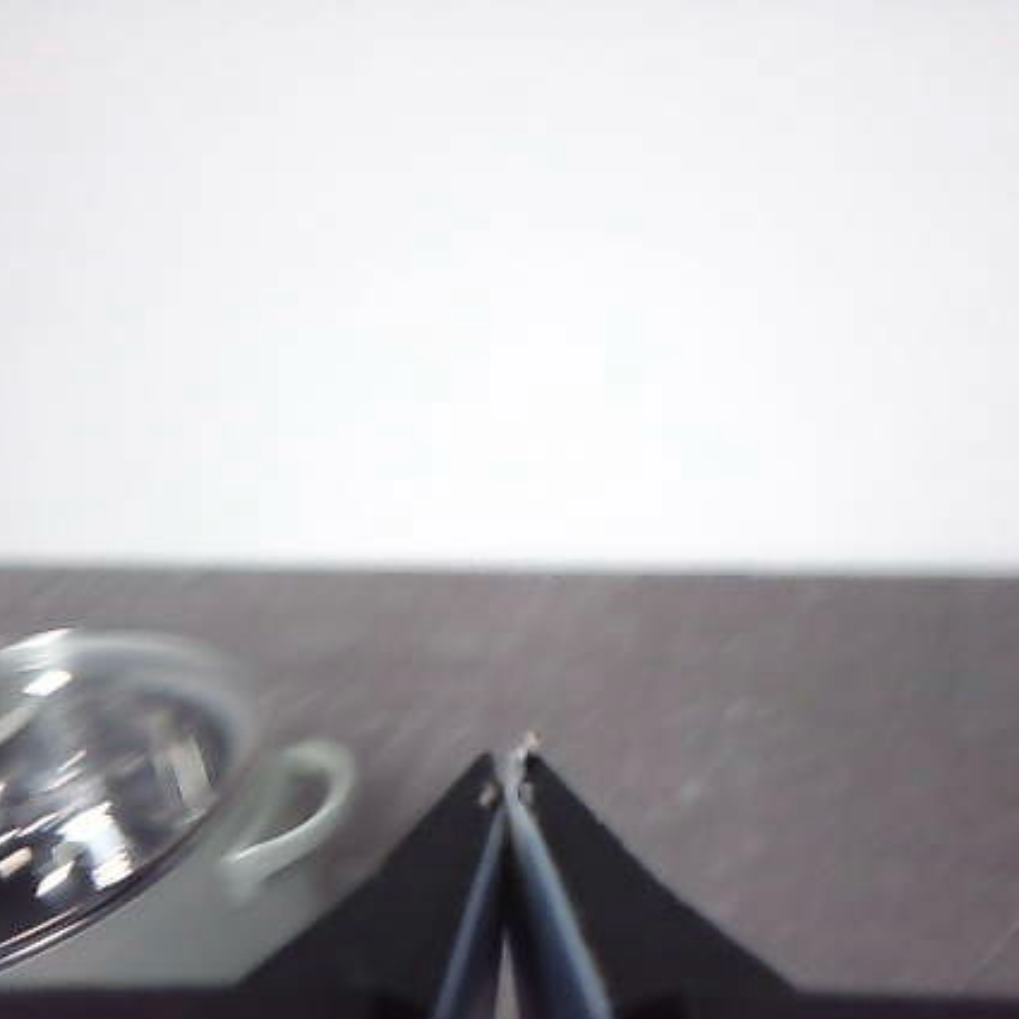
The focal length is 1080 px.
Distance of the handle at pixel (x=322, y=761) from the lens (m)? 0.45 meters
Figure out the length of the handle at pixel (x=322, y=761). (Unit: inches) 3 inches
